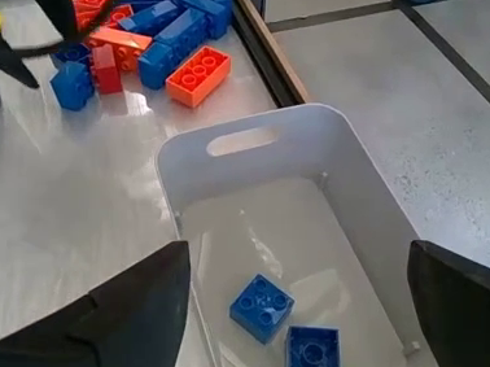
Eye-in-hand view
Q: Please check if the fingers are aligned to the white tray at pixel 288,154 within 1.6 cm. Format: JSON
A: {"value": false}
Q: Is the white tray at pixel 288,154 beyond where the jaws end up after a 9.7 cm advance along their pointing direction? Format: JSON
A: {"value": true}
